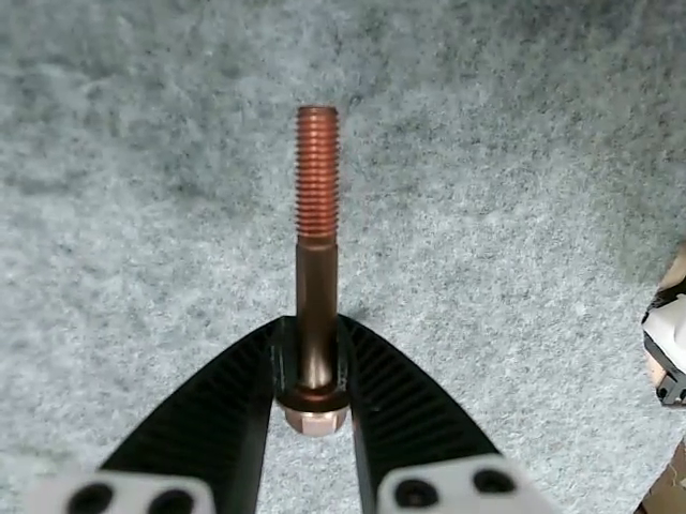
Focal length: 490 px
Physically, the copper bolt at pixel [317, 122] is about 6.6 cm in length.
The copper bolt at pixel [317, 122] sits 10.4 cm from the camera.
